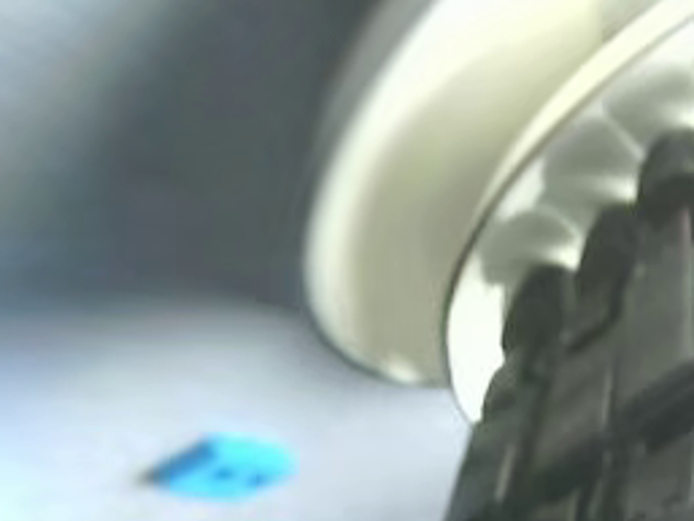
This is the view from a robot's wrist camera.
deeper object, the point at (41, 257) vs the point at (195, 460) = point at (195, 460)
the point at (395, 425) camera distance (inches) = 12.7
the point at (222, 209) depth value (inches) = 7.0
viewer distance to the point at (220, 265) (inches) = 7.7
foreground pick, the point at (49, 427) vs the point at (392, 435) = point at (49, 427)
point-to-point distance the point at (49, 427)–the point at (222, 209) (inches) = 3.5
